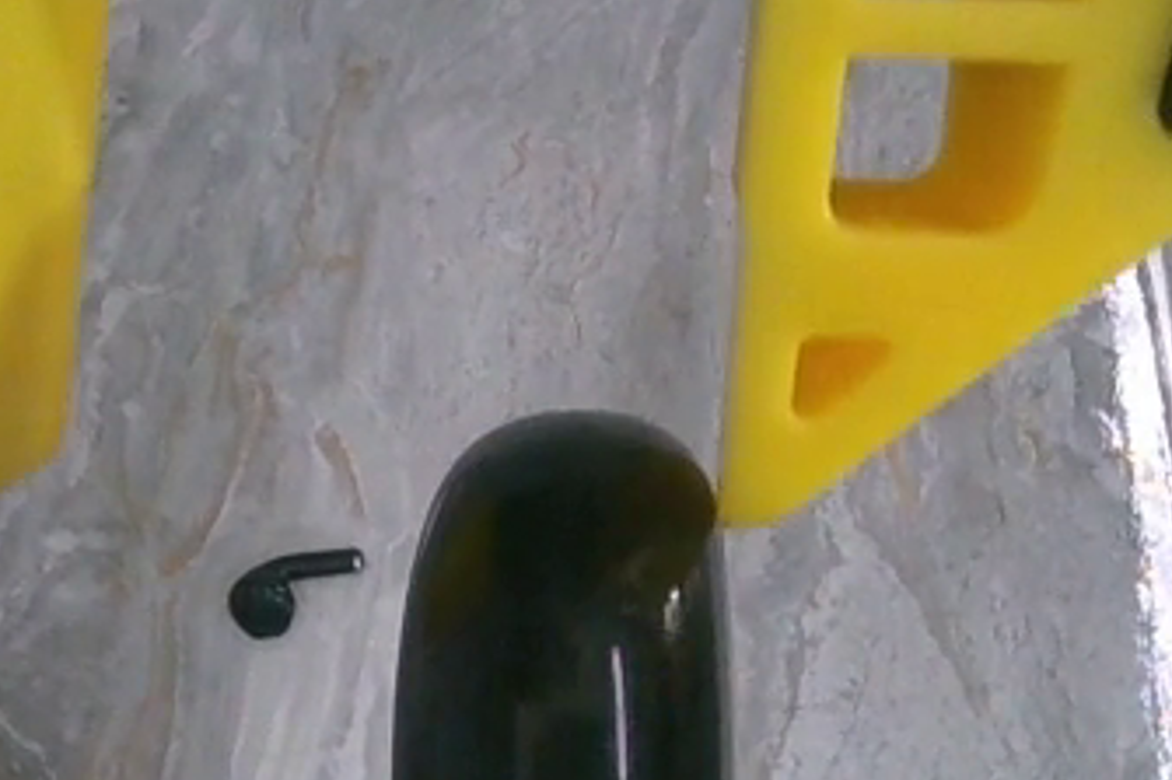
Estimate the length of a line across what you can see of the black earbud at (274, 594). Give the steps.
Real size ≈ 2.8 cm
Edges: (237, 625), (329, 550)
Size in the image = √((329 − 237)² + (625 − 550)²) = 119 px
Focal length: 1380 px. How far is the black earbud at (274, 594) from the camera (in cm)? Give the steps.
Depth = focal length × real size ÷ size in the image = 1380 × 2.8 ÷ 119 = 32.5 cm
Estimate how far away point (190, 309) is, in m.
0.35
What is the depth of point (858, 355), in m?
0.08
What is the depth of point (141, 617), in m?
0.33
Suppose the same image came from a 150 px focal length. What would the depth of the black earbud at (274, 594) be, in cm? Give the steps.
Depth = focal length × real size ÷ size in the image = 150 × 2.8 ÷ 119 = 3.5 cm
